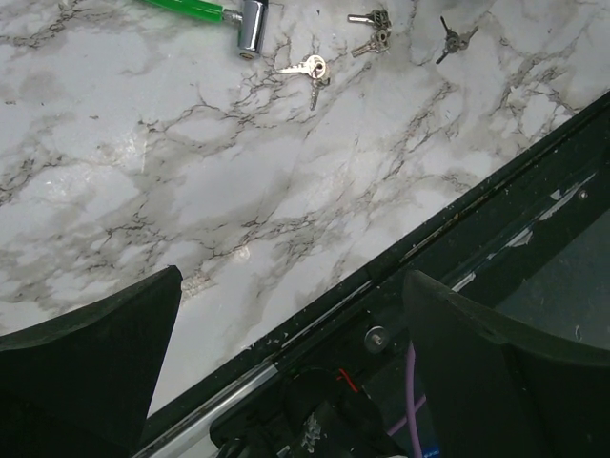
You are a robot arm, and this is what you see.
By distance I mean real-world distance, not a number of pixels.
Between the spot at pixel column 480, row 349 and the spot at pixel column 307, row 356, what's the distance?
31.8 cm

Between the spot at pixel column 136, row 102 and the spot at pixel column 172, row 256, what's the distance?
12.9 cm

Between the spot at pixel column 210, row 277 and the spot at pixel column 576, row 31, what's the distance?
50.3 cm

I want the one farther from the camera, the spot at pixel column 480, row 349 or the spot at pixel column 185, row 144.
the spot at pixel column 185, row 144

Work out how much farther the spot at pixel column 576, row 31 lies from the camera than the spot at pixel column 136, row 102 does.
14.2 cm

Depth check: which is nearer the camera, the spot at pixel column 307, row 356 or the spot at pixel column 172, row 256?
the spot at pixel column 172, row 256

